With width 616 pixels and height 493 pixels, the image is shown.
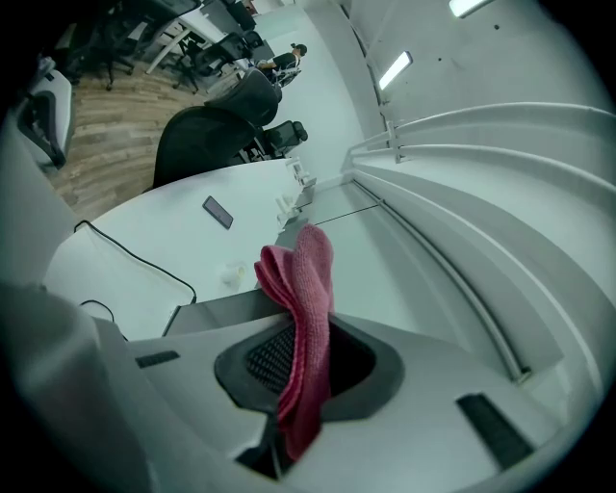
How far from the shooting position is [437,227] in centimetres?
69.3

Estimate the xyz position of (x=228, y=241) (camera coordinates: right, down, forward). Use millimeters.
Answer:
(-385, -7, 621)

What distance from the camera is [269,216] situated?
1.07 m

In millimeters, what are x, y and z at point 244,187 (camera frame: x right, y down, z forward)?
(-423, -351, 843)

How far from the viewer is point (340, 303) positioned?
71.2 centimetres

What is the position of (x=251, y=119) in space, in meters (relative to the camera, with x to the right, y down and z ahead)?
(-0.241, -0.493, 0.457)

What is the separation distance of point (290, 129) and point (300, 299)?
9.135 feet

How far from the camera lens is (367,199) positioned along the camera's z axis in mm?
1775

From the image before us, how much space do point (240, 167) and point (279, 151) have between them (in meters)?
1.90

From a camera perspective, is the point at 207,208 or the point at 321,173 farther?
the point at 321,173

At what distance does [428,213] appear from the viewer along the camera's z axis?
754 millimetres

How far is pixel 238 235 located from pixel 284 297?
0.69 m

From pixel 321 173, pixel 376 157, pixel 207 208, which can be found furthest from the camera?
pixel 321 173

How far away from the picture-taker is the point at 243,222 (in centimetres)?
75.9

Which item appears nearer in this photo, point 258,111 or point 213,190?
point 258,111

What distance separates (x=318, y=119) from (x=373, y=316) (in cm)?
355.8

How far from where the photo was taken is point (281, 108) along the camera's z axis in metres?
2.41

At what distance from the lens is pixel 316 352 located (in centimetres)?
8.5

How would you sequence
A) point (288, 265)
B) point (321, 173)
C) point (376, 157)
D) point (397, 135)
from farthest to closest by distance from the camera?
point (321, 173) > point (376, 157) > point (397, 135) > point (288, 265)

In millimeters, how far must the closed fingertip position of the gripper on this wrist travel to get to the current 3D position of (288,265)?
38

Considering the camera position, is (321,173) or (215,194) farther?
(321,173)

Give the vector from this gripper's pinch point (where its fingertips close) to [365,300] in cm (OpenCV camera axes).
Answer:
(27.3, 23.7, 56.6)

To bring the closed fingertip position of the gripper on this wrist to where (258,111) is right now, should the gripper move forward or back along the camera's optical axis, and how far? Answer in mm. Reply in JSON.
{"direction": "forward", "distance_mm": 315}

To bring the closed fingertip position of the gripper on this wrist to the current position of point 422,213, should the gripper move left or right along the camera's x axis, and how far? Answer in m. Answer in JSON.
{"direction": "right", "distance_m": 0.749}

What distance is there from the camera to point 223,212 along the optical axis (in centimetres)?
61.9

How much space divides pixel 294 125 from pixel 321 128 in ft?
3.07

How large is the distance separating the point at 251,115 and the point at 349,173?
281.1 centimetres
